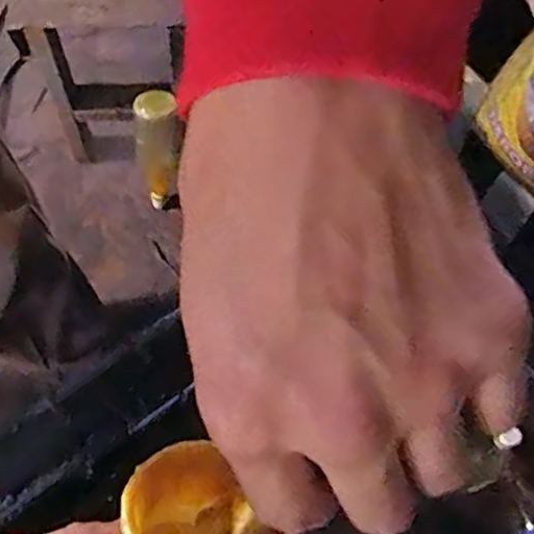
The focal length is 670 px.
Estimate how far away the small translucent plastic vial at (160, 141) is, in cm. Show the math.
Endpoints: (155, 89), (161, 209)
True size: about 17.7 cm
Size in pixels = sqrt((161 - 155)^2 + (209 - 89)^2) = 120 px
Distance = focal length * true size / size in pixels = 670 * 17.7 / 120 = 98.8 cm
